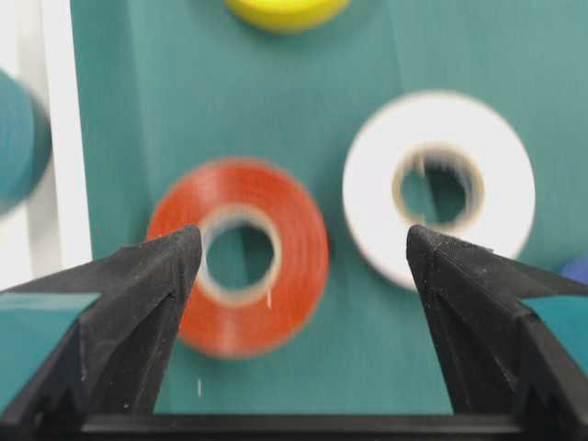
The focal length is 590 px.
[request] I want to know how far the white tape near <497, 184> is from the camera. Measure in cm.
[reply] 23.7 cm
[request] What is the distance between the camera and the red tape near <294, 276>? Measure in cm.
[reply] 23.5 cm
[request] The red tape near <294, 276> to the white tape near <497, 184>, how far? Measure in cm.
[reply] 8.9 cm
